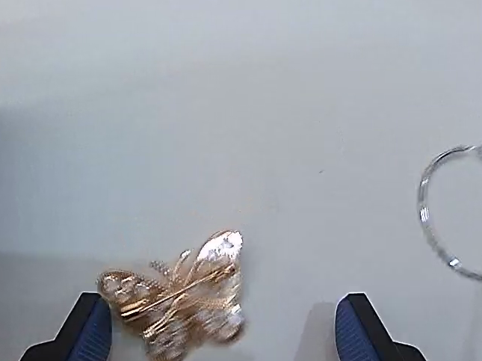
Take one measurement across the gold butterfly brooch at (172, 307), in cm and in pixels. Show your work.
Physical size: about 3.7 cm
Opposite edges: (122, 325), (242, 282)
Apparent size = sqrt((242 - 122)^2 + (325 - 282)^2) = 127 px
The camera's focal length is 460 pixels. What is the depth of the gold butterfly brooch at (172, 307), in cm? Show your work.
Depth = focal length * physical size / apparent size = 460 * 3.7 / 127 = 13.4 cm
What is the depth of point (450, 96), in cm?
17.1
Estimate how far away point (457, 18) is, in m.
0.20
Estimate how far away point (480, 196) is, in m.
0.15
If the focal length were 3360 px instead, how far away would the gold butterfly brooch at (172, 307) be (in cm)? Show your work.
Depth = focal length * physical size / apparent size = 3360 * 3.7 / 127 = 97.9 cm
